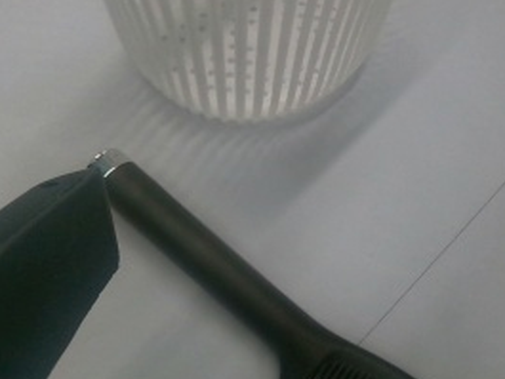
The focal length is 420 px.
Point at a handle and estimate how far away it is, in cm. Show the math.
Location: (143, 202)
Endpoints: (192, 275), (222, 241)
Size in pixels = sqrt((222 - 192)^2 + (275 - 241)^2) = 45 px
True size ≈ 1.7 cm
Distance from the camera = focal length * true size / size in pixels = 420 * 1.7 / 45 = 15.9 cm
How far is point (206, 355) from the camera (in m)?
0.159
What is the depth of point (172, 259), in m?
0.158
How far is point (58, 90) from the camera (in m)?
0.184
